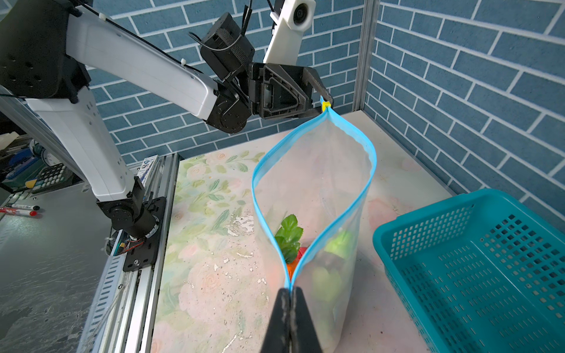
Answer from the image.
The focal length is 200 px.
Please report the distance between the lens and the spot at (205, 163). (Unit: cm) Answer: 68.2 centimetres
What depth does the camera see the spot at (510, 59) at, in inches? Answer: 13.5 inches
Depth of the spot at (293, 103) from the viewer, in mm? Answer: 263 millimetres
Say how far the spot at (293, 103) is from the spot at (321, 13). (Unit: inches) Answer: 19.6 inches
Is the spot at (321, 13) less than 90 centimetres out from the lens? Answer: Yes
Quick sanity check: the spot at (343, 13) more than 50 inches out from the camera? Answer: No
